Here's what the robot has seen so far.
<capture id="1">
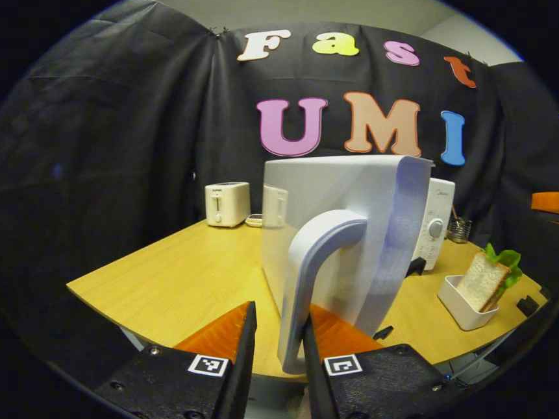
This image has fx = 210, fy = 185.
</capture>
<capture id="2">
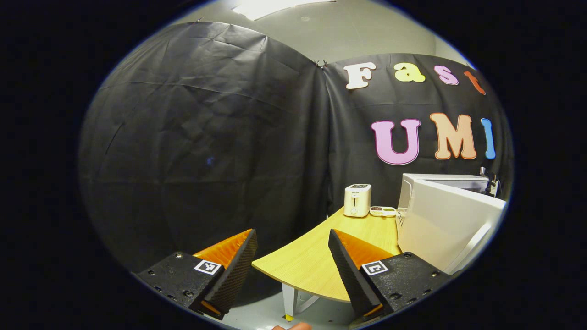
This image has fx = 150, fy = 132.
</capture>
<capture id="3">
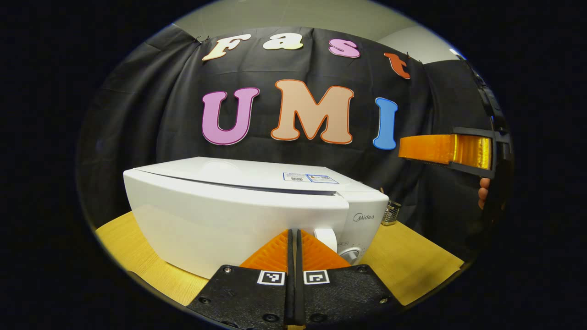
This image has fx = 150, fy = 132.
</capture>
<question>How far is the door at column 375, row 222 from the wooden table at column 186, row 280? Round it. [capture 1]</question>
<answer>about 39 cm</answer>
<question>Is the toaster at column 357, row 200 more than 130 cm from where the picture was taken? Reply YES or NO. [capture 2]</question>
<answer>NO</answer>
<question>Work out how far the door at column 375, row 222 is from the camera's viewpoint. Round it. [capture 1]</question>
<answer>about 9 cm</answer>
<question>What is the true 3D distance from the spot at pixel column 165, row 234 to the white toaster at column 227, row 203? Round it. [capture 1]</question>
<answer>about 37 cm</answer>
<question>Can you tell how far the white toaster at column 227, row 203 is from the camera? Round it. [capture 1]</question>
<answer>about 73 cm</answer>
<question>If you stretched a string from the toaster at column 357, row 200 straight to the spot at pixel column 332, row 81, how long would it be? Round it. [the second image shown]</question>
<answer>about 103 cm</answer>
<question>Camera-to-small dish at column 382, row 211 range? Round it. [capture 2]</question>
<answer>about 67 cm</answer>
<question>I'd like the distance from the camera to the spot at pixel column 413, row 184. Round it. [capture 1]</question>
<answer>about 8 cm</answer>
